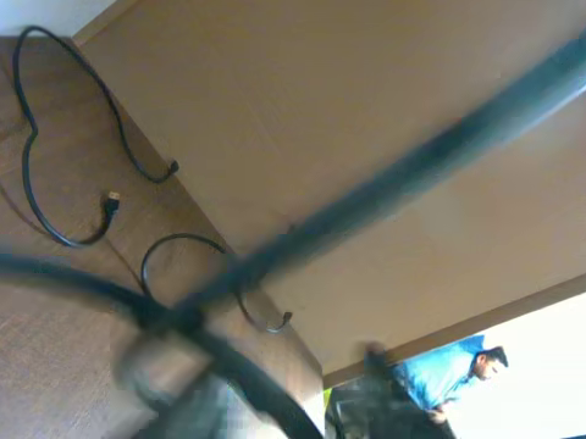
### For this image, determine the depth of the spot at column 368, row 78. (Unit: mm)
I'd estimate 648 millimetres.

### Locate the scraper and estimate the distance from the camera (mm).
There isn't a scraper in this view.

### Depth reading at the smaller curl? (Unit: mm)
636 millimetres.

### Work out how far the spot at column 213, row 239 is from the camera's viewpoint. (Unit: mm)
Around 737 millimetres.

